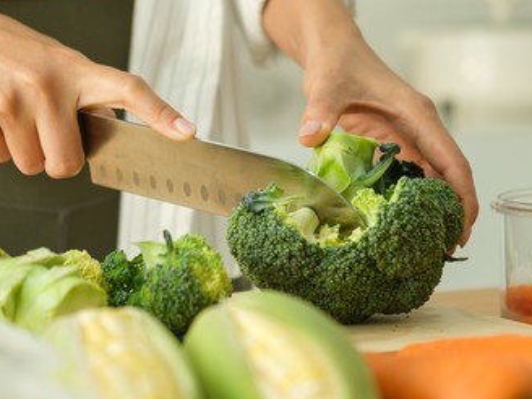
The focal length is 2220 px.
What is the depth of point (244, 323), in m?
1.03
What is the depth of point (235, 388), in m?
1.01
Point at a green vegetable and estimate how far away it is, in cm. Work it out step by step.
Position in the image: (351, 252)
Edges: (229, 248), (463, 221)
Size in the image = sqrt((463 - 229)^2 + (248 - 221)^2) = 236 px
Actual size: about 13.7 cm
Distance = focal length * actual size / size in the image = 2220 * 13.7 / 236 = 128.9 cm
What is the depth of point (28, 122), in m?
1.36
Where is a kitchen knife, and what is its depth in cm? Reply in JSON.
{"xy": [180, 167], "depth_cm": 137.1}
